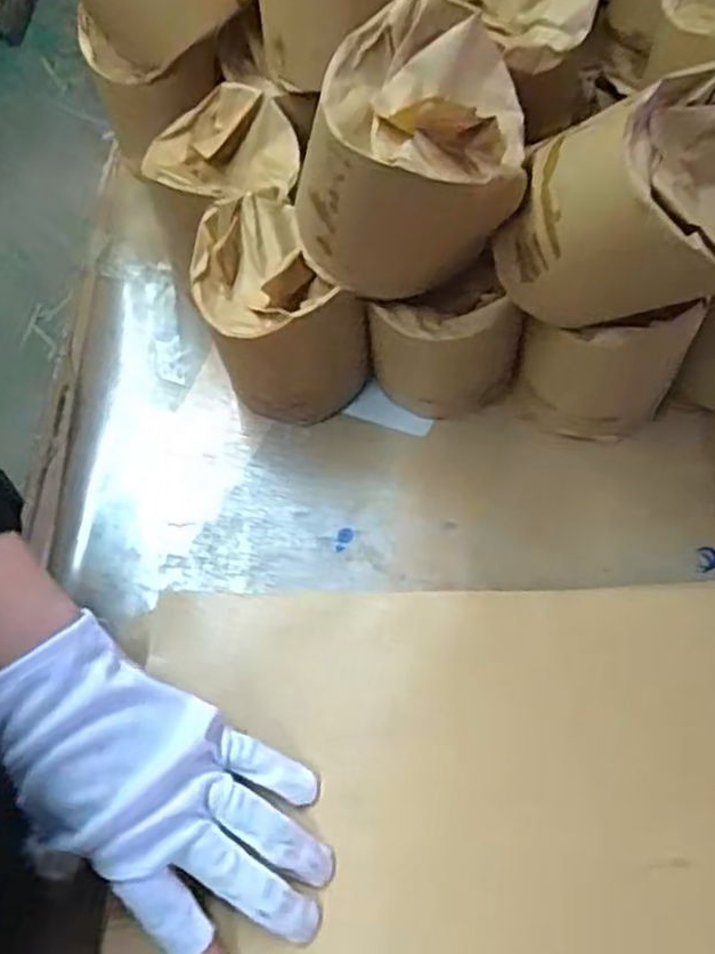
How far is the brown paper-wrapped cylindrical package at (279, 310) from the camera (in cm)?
49.7
